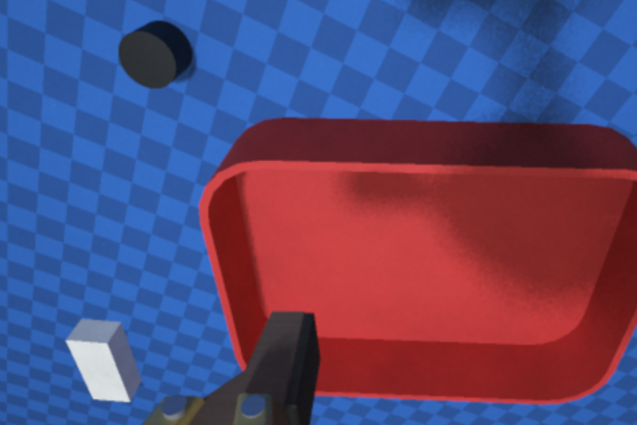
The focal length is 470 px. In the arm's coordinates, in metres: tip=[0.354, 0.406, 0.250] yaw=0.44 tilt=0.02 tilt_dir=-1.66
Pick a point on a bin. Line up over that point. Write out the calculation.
Bin: at (441, 251)
Spot straight below the gripper: (442, 98)
Offset right in the picture ~ 0.005 m
Offset up in the picture ~ -0.100 m
Picture right, in the arm's axes = (cos(yaw), sin(yaw)) = (cos(0.44), sin(0.44)) = (0.905, 0.426)
Picture up, in the arm's axes = (-sin(yaw), cos(yaw)) = (-0.426, 0.905)
Move = offset right * picture right + offset up * picture up = 0.005 * (0.905, 0.426) + (-0.100) * (-0.426, 0.905) = (0.047, -0.088) m
Goal = tip + move = (0.354, 0.406) + (0.047, -0.088) = (0.401, 0.318) m
Length of the move = sqrt(0.047**2 + (-0.088)**2) = 0.100 m
Lined up before moving (within 0.02 m)? 0.100 >= 0.02, so no
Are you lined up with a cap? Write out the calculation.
Cap: at (155, 53)
Spot straight below the gripper: (442, 98)
Offset right in the picture ~ -0.135 m
Offset up in the picture ~ 0.030 m
Picture right, in the arm's axes = (cos(yaw), sin(yaw)) = (cos(0.44), sin(0.44)) = (0.905, 0.426)
Picture up, in the arm's axes = (-sin(yaw), cos(yaw)) = (-0.426, 0.905)
Move = offset right * picture right + offset up * picture up = -0.135 * (0.905, 0.426) + 0.030 * (-0.426, 0.905) = (-0.135, -0.030) m
Goal = tip + move = (0.354, 0.406) + (-0.135, -0.030) = (0.219, 0.376) m
Length of the move = sqrt((-0.135)**2 + (-0.030)**2) = 0.138 m
Lined up (within 0.02 m)? 0.138 >= 0.02, so no
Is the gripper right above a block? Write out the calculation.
Block: at (105, 360)
Spot straight below the gripper: (442, 98)
Offset right in the picture ~ -0.243 m
Offset up in the picture ~ -0.193 m
Picture right, in the arm's axes = (cos(yaw), sin(yaw)) = (cos(0.44), sin(0.44)) = (0.905, 0.426)
Picture up, in the arm's axes = (-sin(yaw), cos(yaw)) = (-0.426, 0.905)
Move = offset right * picture right + offset up * picture up = -0.243 * (0.905, 0.426) + (-0.193) * (-0.426, 0.905) = (-0.138, -0.278) m
Goal = tip + move = (0.354, 0.406) + (-0.138, -0.278) = (0.216, 0.128) m
Length of the move = sqrt((-0.138)**2 + (-0.278)**2) = 0.310 m
Lined up (within 0.02 m)? 0.310 >= 0.02, so no
